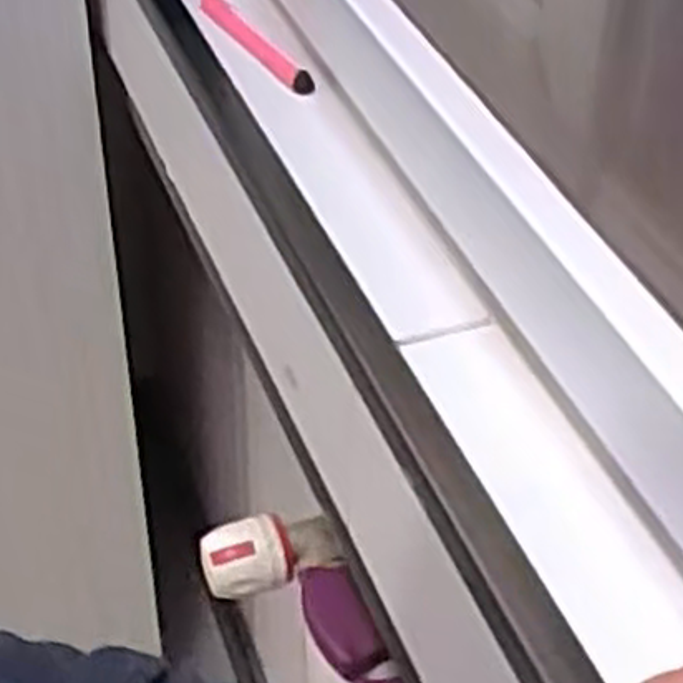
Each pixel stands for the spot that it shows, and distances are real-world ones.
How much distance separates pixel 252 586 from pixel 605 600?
29.9 cm

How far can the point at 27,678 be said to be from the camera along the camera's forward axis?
36.3 centimetres

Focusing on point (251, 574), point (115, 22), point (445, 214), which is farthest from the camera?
point (115, 22)

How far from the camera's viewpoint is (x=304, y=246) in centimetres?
58.0

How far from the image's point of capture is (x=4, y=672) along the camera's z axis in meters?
0.366

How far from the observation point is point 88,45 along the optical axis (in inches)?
34.82

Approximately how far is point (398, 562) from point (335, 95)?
0.801 ft

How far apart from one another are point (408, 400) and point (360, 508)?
136mm

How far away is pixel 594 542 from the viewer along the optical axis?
46.6 cm

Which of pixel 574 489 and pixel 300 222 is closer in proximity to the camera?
pixel 574 489

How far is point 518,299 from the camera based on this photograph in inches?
19.17

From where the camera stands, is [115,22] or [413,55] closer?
[413,55]

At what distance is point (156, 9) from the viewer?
77.1cm

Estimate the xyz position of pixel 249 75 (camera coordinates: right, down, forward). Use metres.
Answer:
(-0.050, -0.147, 0.708)

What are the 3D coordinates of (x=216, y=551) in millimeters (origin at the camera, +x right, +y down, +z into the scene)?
(-71, 119, 710)

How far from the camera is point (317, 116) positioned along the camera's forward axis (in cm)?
67.0

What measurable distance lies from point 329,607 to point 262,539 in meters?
0.078

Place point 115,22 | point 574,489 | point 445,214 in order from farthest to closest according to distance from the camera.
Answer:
point 115,22 → point 445,214 → point 574,489

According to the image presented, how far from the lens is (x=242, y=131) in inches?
25.86

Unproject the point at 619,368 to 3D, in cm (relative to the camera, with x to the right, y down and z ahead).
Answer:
(9.4, 0.9, 42.0)

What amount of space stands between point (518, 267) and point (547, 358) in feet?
0.123

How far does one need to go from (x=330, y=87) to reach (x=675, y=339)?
312 millimetres

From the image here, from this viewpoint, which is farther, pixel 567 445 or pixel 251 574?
pixel 251 574
